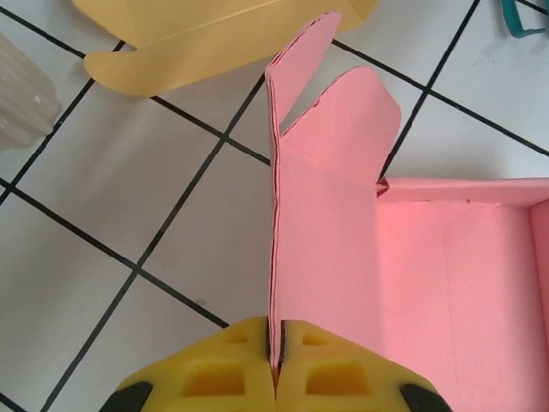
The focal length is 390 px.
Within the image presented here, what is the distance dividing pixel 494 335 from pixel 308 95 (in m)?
0.182

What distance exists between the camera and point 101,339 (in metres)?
0.230

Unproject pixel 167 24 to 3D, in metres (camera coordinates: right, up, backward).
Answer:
(-0.072, 0.122, -0.259)

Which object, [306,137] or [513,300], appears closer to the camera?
[306,137]

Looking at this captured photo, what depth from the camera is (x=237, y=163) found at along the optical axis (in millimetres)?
252

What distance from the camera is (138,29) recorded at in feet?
0.846

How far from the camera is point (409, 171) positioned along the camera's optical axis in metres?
0.253

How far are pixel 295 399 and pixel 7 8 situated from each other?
33.6 centimetres

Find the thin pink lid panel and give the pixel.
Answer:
(328, 225)

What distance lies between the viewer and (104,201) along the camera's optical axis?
24.7 cm

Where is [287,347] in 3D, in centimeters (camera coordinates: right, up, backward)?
(0.2, -2.8, -7.7)

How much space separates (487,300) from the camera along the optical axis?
0.224 metres

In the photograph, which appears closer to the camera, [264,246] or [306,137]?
[306,137]

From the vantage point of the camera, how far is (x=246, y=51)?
0.247 m

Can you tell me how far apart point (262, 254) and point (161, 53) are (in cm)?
14.4

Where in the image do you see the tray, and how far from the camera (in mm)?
(472, 285), 225 mm

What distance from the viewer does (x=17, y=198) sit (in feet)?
0.808

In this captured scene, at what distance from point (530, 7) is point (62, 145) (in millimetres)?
339

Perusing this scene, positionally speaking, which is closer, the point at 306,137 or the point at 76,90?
the point at 306,137
